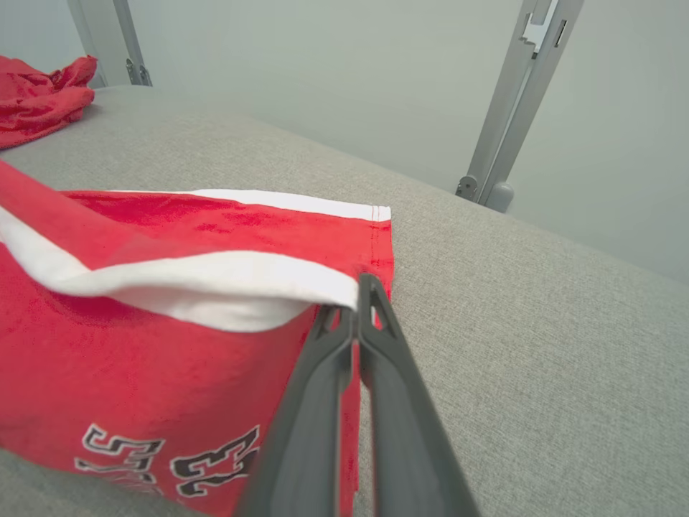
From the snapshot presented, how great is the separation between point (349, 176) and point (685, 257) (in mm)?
520

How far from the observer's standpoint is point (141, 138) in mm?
401

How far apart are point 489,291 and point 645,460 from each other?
0.132m

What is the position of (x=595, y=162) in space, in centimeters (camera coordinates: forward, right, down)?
(50.9, 36.6, -14.0)

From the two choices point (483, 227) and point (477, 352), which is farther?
point (483, 227)

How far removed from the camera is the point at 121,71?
2.856 feet

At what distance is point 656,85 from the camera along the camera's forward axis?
1.411 feet

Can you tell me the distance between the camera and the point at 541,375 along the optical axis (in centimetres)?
22.4

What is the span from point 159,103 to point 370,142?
369 millimetres

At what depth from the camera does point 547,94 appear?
49.9 cm

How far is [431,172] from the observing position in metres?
0.653

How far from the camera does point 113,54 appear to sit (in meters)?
0.843

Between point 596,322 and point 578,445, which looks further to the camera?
point 596,322

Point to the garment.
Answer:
(101, 345)

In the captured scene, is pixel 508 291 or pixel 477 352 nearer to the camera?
pixel 477 352

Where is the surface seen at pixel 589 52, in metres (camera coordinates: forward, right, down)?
(0.451, 0.321, -0.271)

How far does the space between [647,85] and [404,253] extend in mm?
425

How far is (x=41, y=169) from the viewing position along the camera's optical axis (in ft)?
1.139
